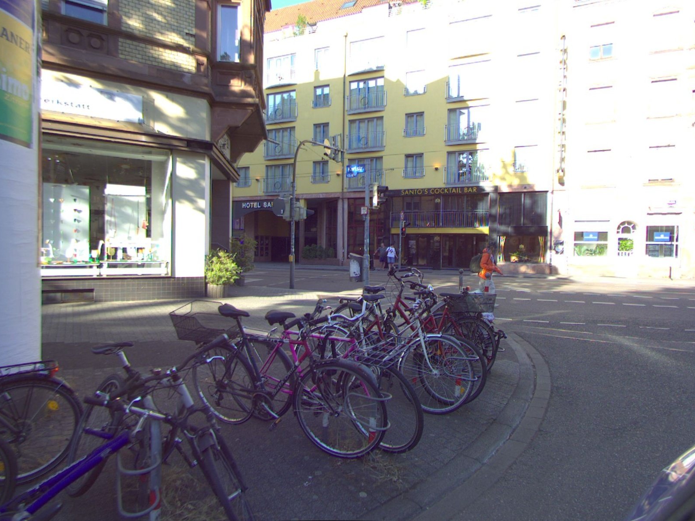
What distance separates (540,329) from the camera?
8178mm

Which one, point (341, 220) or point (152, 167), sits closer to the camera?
point (152, 167)

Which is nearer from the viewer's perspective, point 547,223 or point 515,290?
point 515,290

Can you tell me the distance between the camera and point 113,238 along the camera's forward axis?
9.22m

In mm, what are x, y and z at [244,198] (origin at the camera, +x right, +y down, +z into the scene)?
(-8392, -4877, 34580)

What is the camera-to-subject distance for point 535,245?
30.4 meters

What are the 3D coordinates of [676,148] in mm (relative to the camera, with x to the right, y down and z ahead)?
(18044, -5933, 24373)

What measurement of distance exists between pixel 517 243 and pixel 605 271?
20.4 feet

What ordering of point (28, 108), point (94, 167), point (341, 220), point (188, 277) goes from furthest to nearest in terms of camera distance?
point (341, 220) → point (94, 167) → point (188, 277) → point (28, 108)

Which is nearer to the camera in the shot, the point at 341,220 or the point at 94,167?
the point at 94,167

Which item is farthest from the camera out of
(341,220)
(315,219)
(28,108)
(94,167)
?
(315,219)

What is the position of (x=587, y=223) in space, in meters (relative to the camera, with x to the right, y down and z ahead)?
(14.20, -2.11, 26.12)

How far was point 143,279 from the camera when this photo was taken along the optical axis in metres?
9.06

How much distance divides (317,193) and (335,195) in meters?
1.44

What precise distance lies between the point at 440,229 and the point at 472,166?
4286 millimetres

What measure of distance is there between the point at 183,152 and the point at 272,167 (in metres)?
24.7

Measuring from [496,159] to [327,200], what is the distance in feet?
42.6

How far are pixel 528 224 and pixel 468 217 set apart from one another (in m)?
3.62

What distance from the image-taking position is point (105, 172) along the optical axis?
13.2 metres

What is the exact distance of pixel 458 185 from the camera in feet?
92.4

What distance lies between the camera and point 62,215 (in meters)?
8.93

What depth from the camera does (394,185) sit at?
1176 inches

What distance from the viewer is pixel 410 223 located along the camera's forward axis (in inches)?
1158
